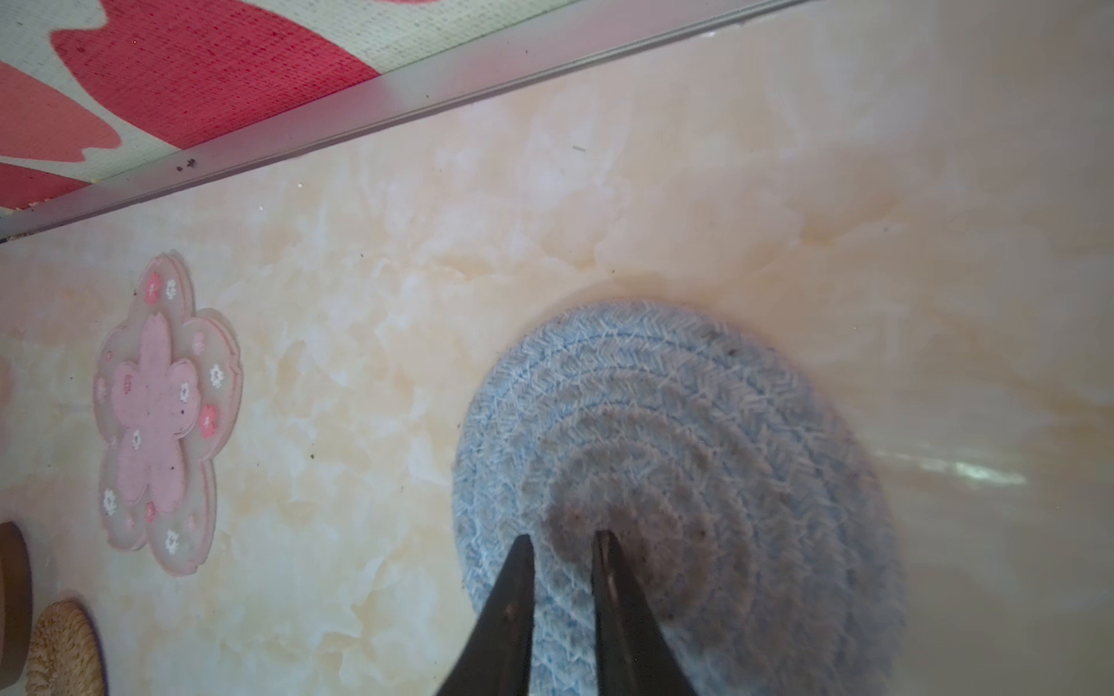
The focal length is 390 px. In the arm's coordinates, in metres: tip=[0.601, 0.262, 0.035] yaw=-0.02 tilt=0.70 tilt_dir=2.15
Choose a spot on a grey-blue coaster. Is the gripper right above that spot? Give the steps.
Grey-blue coaster: at (644, 424)
Spot straight below the gripper: (571, 543)
Error right in the image ~ 0.020 m
Error up in the image ~ 0.029 m
Image right, in the arm's axes = (cos(yaw), sin(yaw)) = (cos(-0.02), sin(-0.02)) = (1.000, -0.020)
Image up, in the arm's axes = (-sin(yaw), cos(yaw)) = (0.020, 1.000)
Move = error right * image right + error up * image up = 0.020 * (1.000, -0.020) + 0.029 * (0.020, 1.000) = (0.021, 0.029) m
New position = tip + move = (0.601, 0.262) + (0.021, 0.029) = (0.622, 0.291) m
Distance to move = sqrt(0.021**2 + 0.029**2) = 0.036 m
Lined up (within 0.02 m)? 0.036 >= 0.02, so no
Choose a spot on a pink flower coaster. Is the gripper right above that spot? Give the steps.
Pink flower coaster: at (168, 383)
Spot straight below the gripper: (571, 543)
Error right in the image ~ -0.232 m
Error up in the image ~ 0.037 m
Image right, in the arm's axes = (cos(yaw), sin(yaw)) = (cos(-0.02), sin(-0.02)) = (1.000, -0.020)
Image up, in the arm's axes = (-sin(yaw), cos(yaw)) = (0.020, 1.000)
Move = error right * image right + error up * image up = -0.232 * (1.000, -0.020) + 0.037 * (0.020, 1.000) = (-0.231, 0.042) m
New position = tip + move = (0.601, 0.262) + (-0.231, 0.042) = (0.370, 0.304) m
Distance to move = sqrt((-0.231)**2 + 0.042**2) = 0.235 m
Lined up (within 0.02 m)? 0.235 >= 0.02, so no
